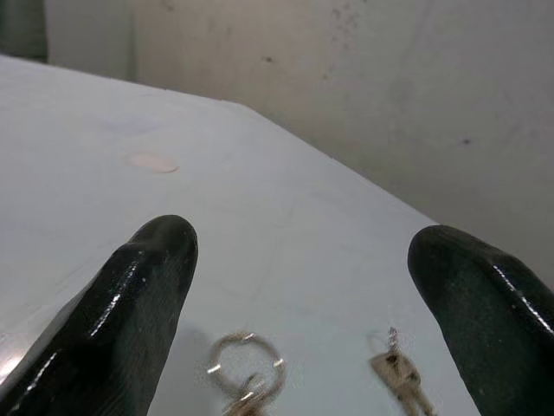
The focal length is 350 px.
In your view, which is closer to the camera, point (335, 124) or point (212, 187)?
point (212, 187)

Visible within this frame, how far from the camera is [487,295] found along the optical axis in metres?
0.071

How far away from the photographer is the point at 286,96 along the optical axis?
2.928 feet

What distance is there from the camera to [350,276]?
313mm

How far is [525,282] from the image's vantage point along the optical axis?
68 millimetres

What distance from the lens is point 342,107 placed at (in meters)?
0.829

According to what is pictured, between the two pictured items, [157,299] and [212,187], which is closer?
[157,299]

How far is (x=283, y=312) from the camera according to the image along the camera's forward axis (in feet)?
0.792

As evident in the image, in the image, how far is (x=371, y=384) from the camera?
0.683ft

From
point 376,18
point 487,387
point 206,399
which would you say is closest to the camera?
point 487,387

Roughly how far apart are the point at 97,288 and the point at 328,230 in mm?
333

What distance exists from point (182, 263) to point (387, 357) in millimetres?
193

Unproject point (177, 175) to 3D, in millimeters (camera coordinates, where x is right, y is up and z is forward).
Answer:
(-110, 34, 379)

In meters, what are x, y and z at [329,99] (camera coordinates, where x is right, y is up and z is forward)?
(0.121, 0.259, 0.838)

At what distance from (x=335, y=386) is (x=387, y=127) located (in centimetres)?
71.0

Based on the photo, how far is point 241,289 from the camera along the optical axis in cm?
24.8

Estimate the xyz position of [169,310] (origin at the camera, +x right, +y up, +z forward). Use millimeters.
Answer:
(-26, -24, 82)

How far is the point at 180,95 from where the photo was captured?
29.15 inches

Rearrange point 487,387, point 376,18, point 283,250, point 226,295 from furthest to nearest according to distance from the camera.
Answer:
1. point 376,18
2. point 283,250
3. point 226,295
4. point 487,387

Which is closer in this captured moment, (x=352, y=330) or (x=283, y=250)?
(x=352, y=330)

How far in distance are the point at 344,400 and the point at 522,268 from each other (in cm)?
15.4

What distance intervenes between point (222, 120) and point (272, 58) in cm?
31.0

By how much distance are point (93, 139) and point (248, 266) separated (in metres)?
0.251
